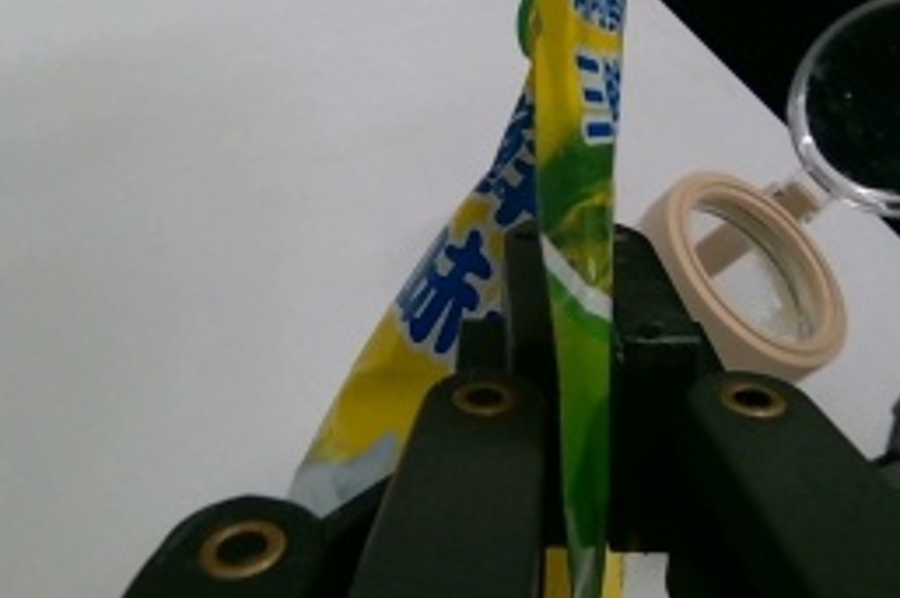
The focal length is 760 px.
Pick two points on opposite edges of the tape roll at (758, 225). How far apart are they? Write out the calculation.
True size ≈ 7.8 cm
Edges: (687, 176), (812, 370)
Size in pixels = √((812 − 687)² + (370 − 176)²) = 231 px
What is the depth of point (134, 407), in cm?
22.8
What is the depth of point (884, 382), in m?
0.418
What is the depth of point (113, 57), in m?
0.294
